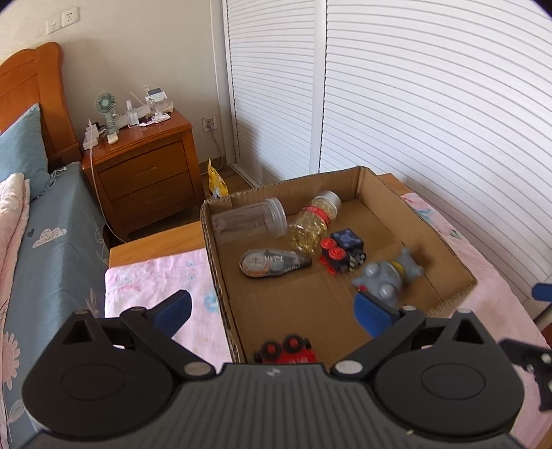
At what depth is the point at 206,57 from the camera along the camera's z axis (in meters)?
1.10

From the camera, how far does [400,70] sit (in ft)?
1.41

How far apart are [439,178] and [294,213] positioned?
36.1 centimetres

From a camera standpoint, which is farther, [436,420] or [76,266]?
[76,266]

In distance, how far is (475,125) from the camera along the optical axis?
0.34 m

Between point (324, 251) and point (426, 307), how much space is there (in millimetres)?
146

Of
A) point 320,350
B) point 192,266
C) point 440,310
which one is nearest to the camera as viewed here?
point 440,310

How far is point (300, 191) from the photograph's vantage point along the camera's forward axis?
365 mm

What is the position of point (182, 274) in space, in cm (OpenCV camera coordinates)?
(-12.2, 5.6, 32.8)

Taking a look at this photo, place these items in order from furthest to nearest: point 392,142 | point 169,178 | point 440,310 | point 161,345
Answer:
point 169,178
point 392,142
point 440,310
point 161,345

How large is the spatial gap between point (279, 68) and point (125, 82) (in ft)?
2.51

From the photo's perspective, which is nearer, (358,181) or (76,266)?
(358,181)

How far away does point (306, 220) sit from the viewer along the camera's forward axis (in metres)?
0.31

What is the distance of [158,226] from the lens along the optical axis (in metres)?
1.16

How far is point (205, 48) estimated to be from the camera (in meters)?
1.07

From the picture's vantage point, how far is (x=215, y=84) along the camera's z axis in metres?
1.23

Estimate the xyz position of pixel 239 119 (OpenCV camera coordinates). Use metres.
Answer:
(-0.181, -0.616, 1.301)

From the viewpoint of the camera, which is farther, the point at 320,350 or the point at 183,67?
the point at 183,67

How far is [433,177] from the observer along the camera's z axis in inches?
19.22

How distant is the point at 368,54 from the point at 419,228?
1.516ft

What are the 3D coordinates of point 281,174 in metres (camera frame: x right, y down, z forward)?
(0.039, -0.266, 1.166)

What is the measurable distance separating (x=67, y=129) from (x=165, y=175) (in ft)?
1.72

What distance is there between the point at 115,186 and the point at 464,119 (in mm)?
1148
